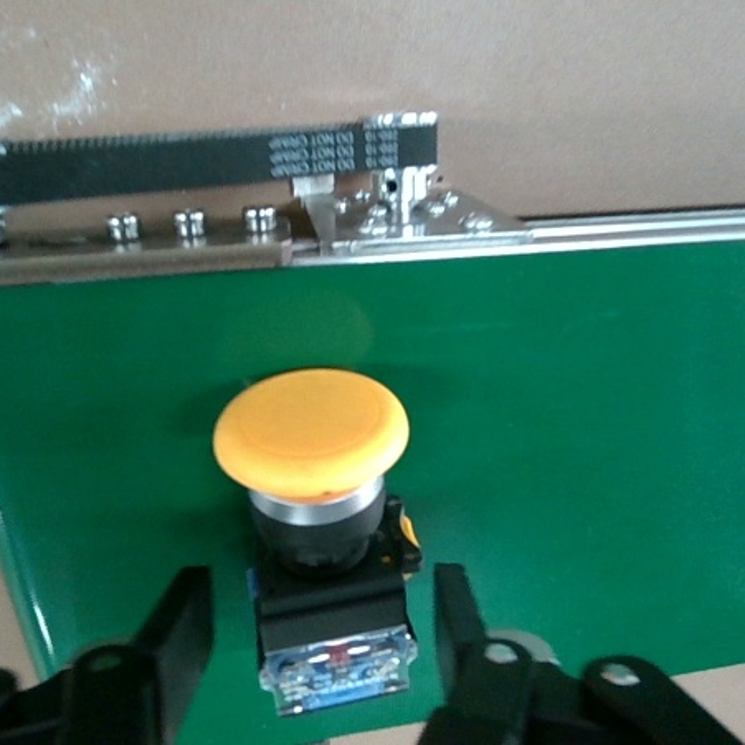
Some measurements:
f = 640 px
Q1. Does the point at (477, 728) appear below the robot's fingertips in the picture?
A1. yes

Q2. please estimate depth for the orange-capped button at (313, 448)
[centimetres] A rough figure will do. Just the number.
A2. 13

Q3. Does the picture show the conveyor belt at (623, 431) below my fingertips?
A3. no

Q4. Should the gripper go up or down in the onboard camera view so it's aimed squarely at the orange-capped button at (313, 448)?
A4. up

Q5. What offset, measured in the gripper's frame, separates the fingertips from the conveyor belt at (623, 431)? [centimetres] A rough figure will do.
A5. right by 8, up by 4 and forward by 1

